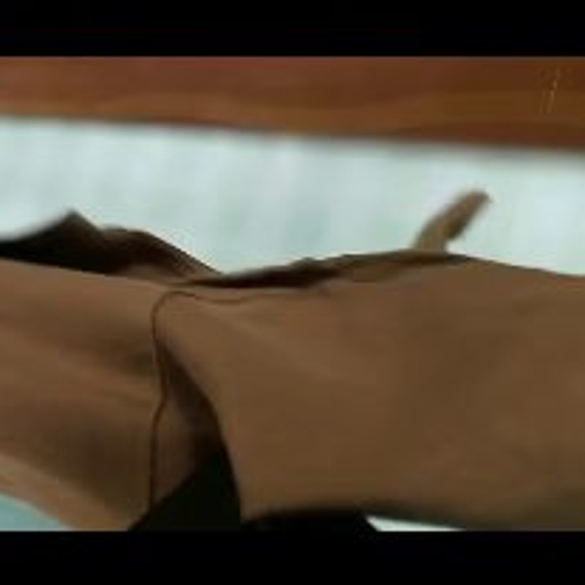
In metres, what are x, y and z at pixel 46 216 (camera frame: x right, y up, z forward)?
(-0.277, 0.086, 0.718)

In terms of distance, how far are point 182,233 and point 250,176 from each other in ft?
0.289

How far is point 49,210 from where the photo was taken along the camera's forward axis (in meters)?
0.720

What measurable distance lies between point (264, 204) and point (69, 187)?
24.3cm

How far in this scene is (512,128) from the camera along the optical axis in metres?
0.582

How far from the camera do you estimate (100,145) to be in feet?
2.389

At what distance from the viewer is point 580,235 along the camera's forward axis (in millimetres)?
534

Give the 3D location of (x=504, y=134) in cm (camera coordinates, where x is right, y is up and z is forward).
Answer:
(18.1, 13.6, 58.3)

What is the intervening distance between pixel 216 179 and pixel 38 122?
27.0 centimetres

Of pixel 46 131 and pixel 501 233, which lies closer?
pixel 501 233

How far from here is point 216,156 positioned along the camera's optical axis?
2.201 ft

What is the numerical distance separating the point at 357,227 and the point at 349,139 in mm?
93

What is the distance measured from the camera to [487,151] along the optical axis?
0.584 m

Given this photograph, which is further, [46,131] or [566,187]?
[46,131]

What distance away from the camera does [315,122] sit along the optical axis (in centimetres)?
64.8

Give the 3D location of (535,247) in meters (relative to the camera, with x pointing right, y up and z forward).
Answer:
(0.195, 0.036, 0.542)

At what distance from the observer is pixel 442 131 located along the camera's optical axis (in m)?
0.602

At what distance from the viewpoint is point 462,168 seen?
59.0 cm

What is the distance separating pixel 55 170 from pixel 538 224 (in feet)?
1.690

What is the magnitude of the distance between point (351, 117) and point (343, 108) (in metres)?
0.014
